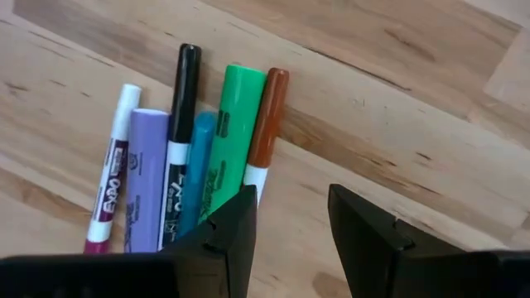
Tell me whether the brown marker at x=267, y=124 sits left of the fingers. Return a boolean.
true

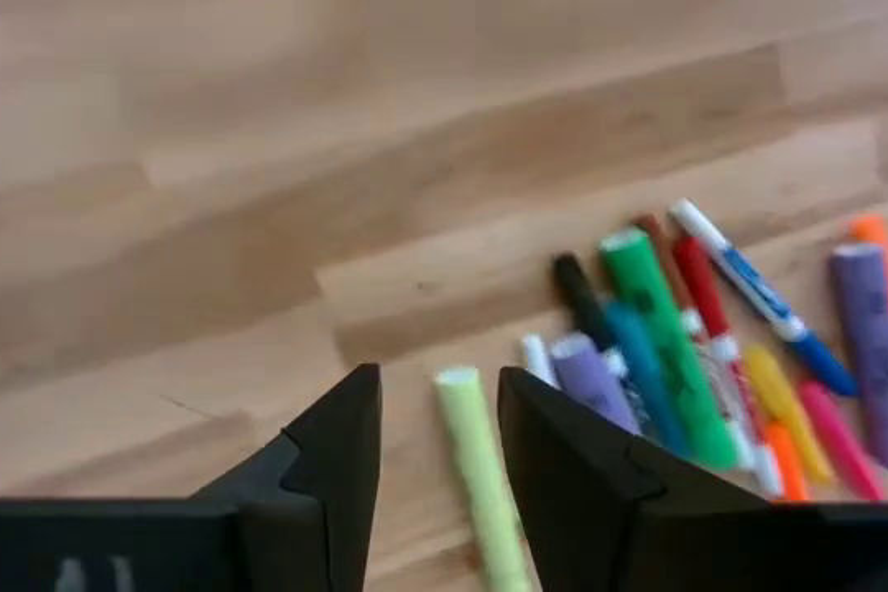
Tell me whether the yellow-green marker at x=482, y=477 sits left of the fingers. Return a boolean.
false

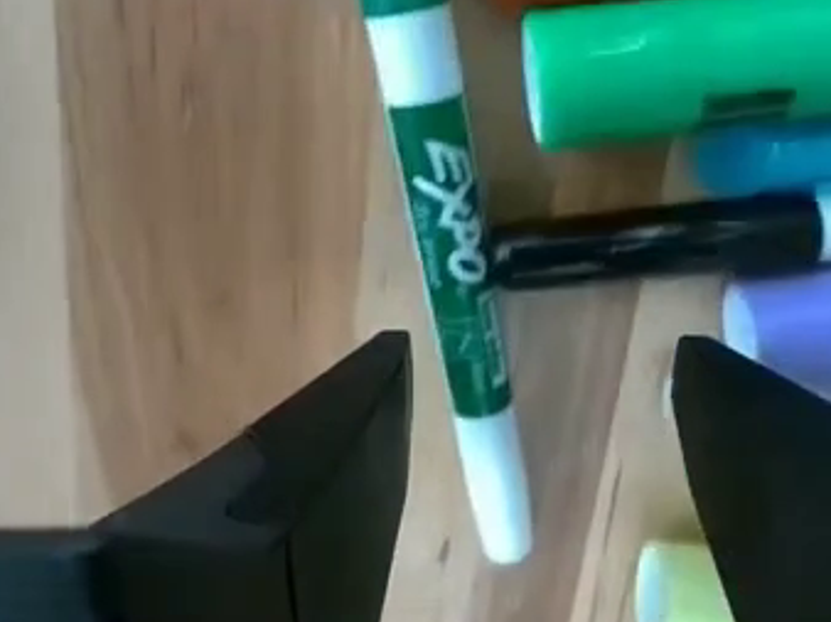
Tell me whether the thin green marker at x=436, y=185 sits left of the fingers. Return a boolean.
true

